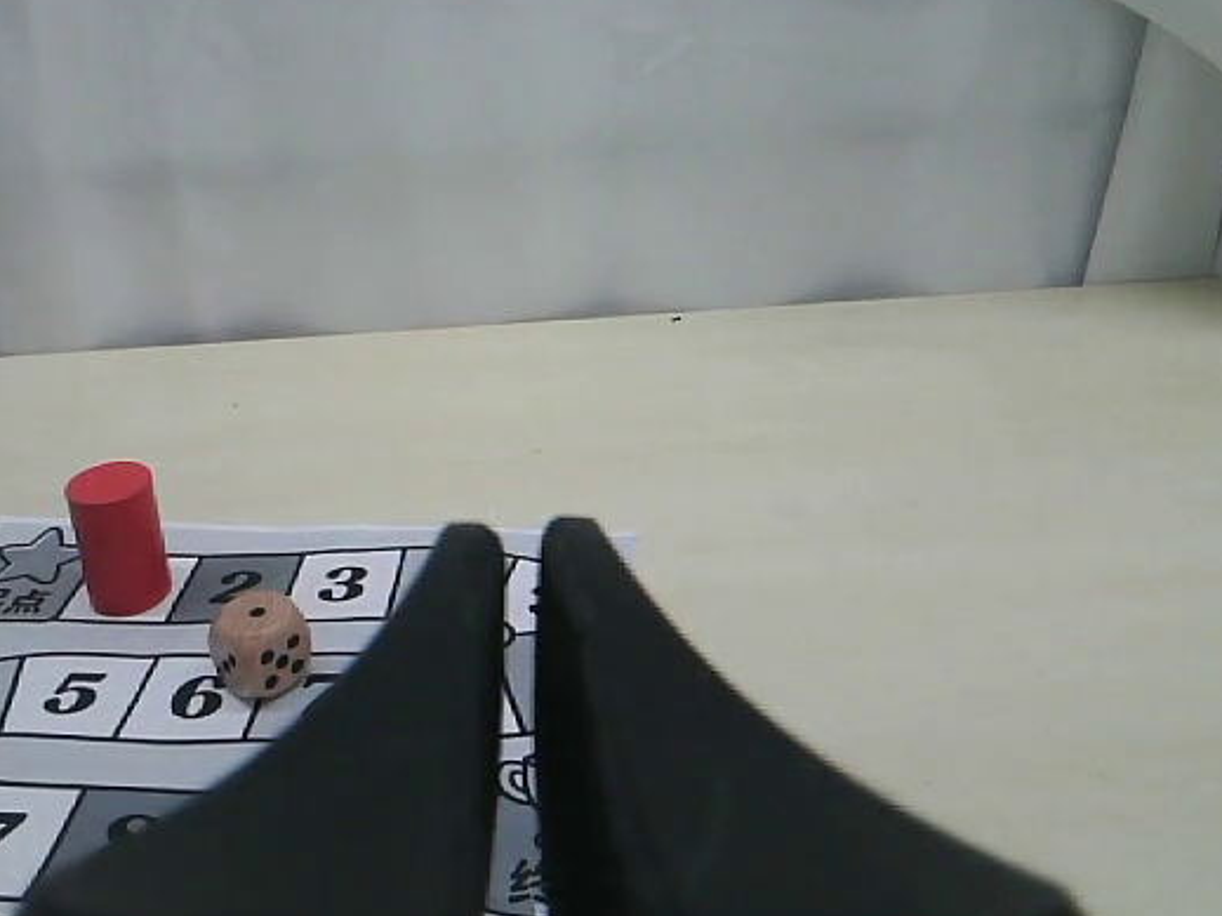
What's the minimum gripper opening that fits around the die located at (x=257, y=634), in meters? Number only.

0.04

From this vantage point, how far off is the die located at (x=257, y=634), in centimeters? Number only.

42

